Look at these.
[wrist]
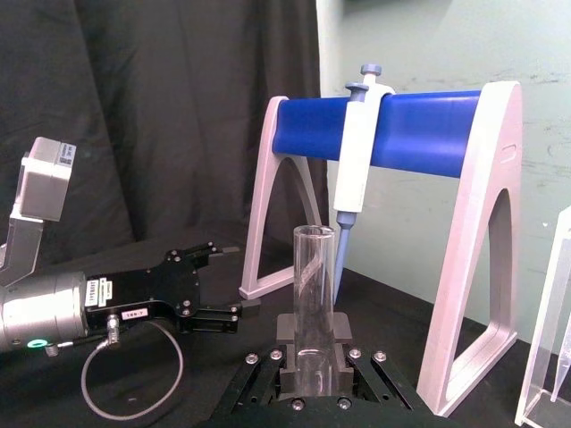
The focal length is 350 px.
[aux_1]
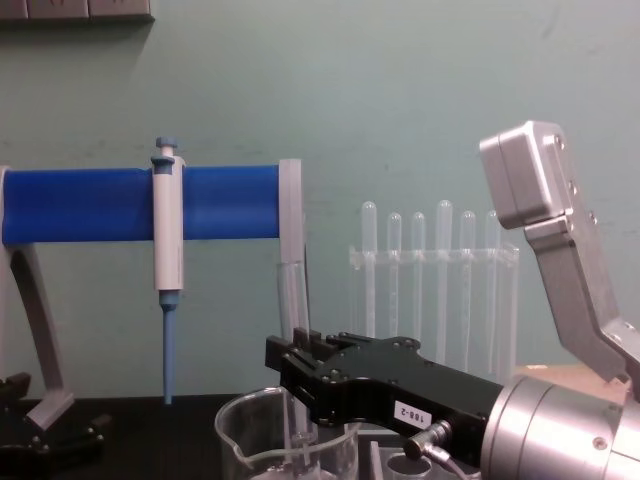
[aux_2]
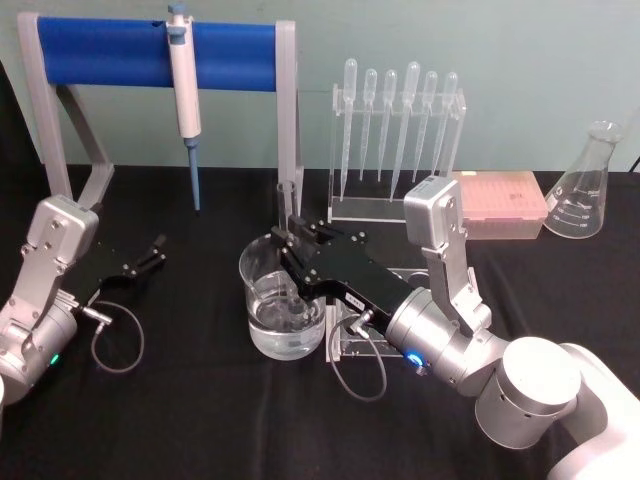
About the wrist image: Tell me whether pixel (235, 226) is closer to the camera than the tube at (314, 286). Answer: No.
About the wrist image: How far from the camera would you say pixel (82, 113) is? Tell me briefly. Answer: The distance from the camera to pixel (82, 113) is 0.625 m.
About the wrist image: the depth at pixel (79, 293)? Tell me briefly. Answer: The depth of pixel (79, 293) is 0.294 m.
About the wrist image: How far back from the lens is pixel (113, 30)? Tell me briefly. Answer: From the lens, pixel (113, 30) is about 0.633 m away.
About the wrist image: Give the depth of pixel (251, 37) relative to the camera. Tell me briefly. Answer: Seen from the camera, pixel (251, 37) lies at a depth of 0.764 m.
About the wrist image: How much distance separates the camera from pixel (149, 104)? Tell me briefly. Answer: Pixel (149, 104) appears at a camera distance of 0.700 m.
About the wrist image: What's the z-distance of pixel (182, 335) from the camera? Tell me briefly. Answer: Along the camera's viewing axis, pixel (182, 335) is 0.435 m out.
